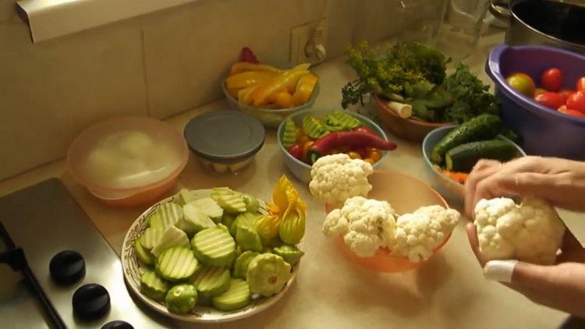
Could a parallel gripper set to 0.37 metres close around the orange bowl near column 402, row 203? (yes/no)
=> yes
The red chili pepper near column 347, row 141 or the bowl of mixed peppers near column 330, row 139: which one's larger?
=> the bowl of mixed peppers
